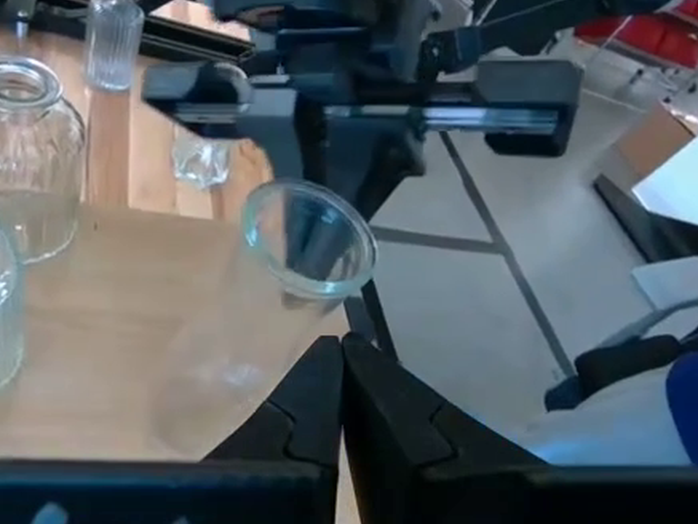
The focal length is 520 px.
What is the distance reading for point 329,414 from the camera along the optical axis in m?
0.069

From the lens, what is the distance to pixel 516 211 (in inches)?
102.38

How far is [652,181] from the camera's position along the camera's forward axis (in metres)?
3.350

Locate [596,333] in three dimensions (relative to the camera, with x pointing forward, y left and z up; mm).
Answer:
(2255, -1023, -297)

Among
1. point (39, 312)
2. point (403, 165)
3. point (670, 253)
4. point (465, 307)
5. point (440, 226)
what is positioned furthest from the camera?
point (670, 253)

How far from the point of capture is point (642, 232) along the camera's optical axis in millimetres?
3033

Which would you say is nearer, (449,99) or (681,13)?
(449,99)

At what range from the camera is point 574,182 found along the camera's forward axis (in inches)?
123.17

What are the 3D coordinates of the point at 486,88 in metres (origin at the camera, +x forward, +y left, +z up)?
(0.189, -0.048, 0.061)

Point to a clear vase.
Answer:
[270,304]

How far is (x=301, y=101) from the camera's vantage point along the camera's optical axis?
0.210 m

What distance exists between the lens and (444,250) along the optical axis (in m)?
2.134

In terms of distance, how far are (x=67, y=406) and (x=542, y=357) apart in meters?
1.973

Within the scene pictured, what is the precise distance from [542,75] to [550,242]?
8.331 ft

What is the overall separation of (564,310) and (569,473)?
2.385 metres

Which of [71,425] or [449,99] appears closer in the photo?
[449,99]

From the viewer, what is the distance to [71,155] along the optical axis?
9.03 inches

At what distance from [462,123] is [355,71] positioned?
47 millimetres
